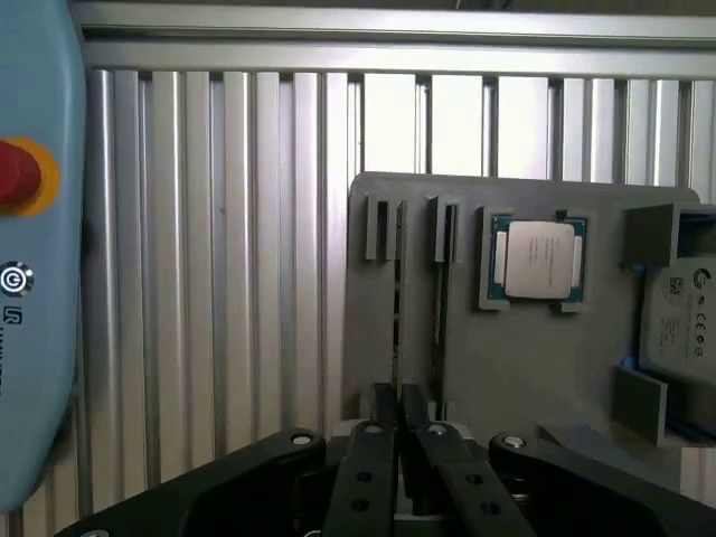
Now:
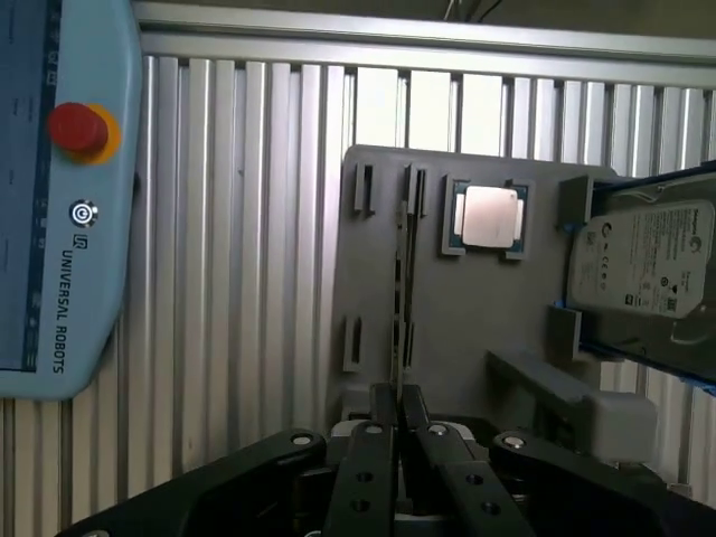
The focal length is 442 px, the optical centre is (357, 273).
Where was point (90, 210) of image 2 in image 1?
[23, 275]
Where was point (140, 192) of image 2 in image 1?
[95, 240]
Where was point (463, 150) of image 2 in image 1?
[501, 172]
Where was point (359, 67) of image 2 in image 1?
[366, 73]
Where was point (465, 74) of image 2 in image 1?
[501, 76]
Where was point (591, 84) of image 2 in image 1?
[661, 82]
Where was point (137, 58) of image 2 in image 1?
[78, 77]
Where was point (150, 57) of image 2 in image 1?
[103, 71]
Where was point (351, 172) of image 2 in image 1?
[361, 207]
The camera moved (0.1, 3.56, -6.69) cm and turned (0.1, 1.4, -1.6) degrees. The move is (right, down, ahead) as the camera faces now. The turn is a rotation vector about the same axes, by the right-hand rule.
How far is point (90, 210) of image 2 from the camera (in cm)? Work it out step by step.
Match in image 1: (23, 275)
Lens distortion: small
Without the rotation = (23, 275) rotated by (-0.1, -1.4, 1.6) degrees = (6, 266)
Parallax in x = 6 - 90 = -84 px
Pixels from centre = 6 - 357 = -351 px
Depth = (focal length · move right - pixels from centre · move ahead) / parallax = (442 · 0.1 - (-351) · (-6.69)) / (-84) = (44.2 - 2348.19) / (-84) = -2303.99 / (-84) = 27.4 cm
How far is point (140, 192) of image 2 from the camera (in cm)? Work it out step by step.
Match in image 1: (95, 240)
Lens distortion: small
Without the rotation = (95, 240) rotated by (-0.1, -1.4, 1.6) degrees = (81, 233)
Parallax in x = 81 - 140 = -59 px
Pixels from centre = 81 - 357 = -276 px
Depth = (focal length · move right - pixels from centre · move ahead) / parallax = (442 · 0.1 - (-276) · (-6.69)) / (-59) = (44.2 - 1846.44) / (-59) = -1802.24 / (-59) = 30.5 cm
